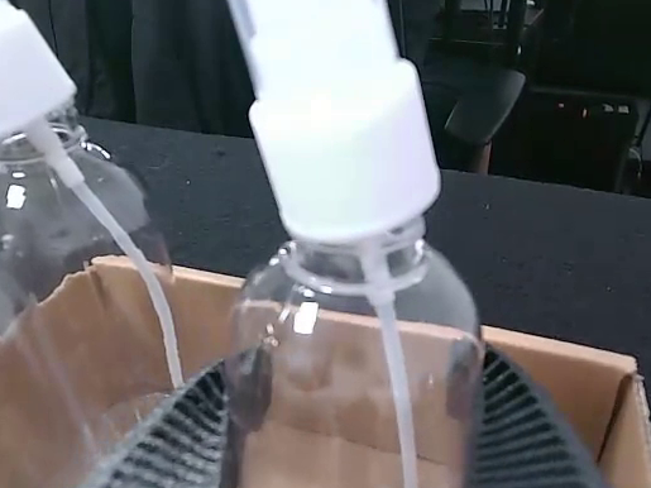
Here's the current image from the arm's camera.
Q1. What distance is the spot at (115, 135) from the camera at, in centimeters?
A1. The estimated depth of the spot at (115, 135) from the camera is 35.1 centimeters.

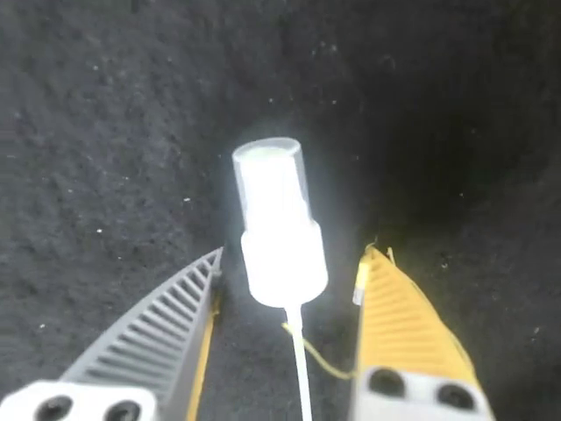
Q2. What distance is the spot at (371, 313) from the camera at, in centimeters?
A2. The estimated depth of the spot at (371, 313) from the camera is 9.8 centimeters.

